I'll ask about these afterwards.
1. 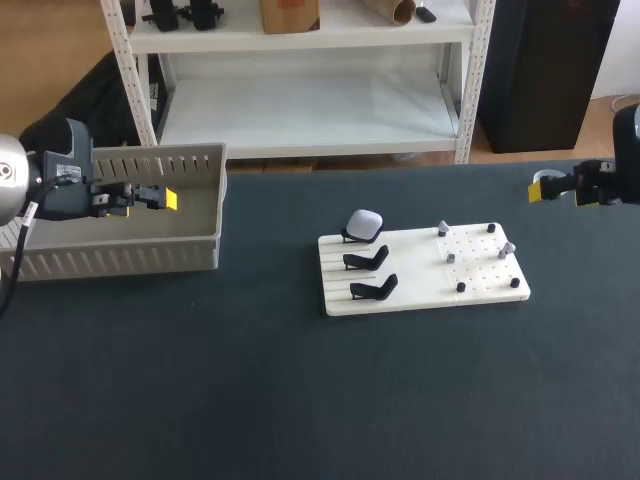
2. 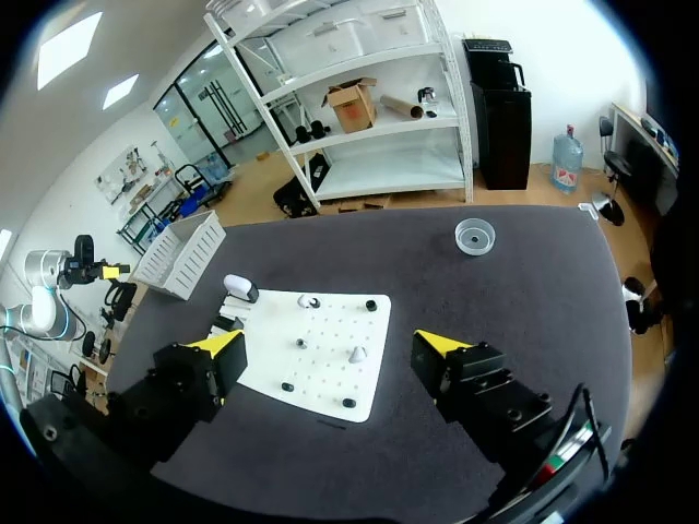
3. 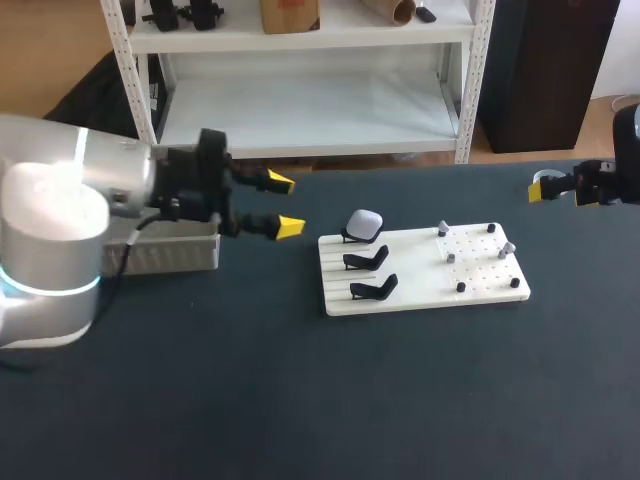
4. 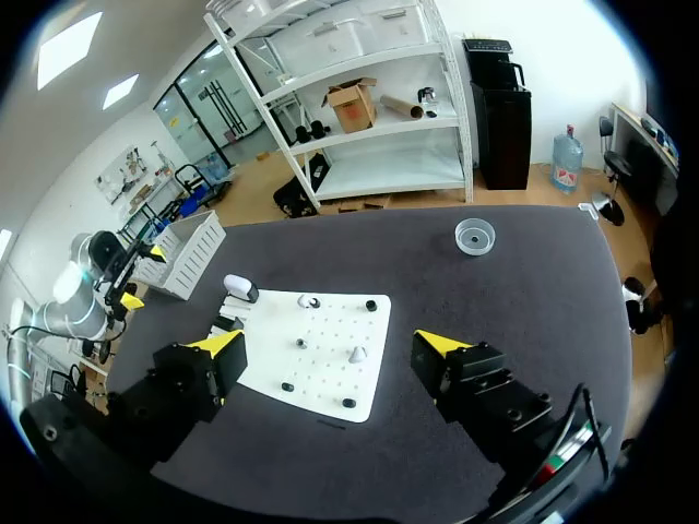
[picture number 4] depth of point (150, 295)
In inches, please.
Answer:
22.2
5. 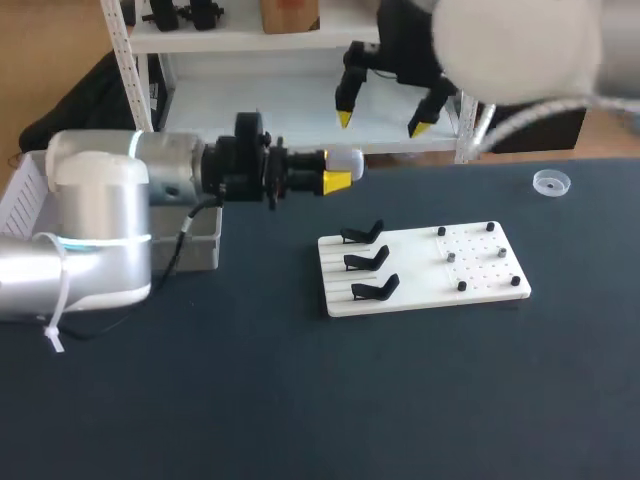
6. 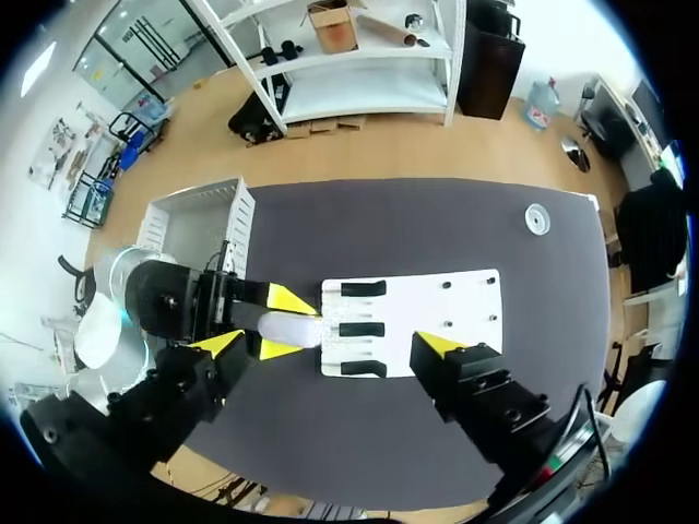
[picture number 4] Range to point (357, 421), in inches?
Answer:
7.8
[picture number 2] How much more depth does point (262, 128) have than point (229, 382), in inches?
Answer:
125.5
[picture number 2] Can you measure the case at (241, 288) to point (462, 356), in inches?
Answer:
13.0
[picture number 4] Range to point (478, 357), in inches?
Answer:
2.5
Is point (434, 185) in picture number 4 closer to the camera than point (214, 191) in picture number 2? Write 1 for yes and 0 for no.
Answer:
1
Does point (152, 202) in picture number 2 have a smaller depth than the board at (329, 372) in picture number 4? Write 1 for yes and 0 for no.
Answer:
0
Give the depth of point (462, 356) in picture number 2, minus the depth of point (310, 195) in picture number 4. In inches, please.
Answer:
-65.0
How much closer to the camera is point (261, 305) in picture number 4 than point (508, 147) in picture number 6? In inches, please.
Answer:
29.3
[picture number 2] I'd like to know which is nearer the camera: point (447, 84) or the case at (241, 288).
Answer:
case at (241, 288)
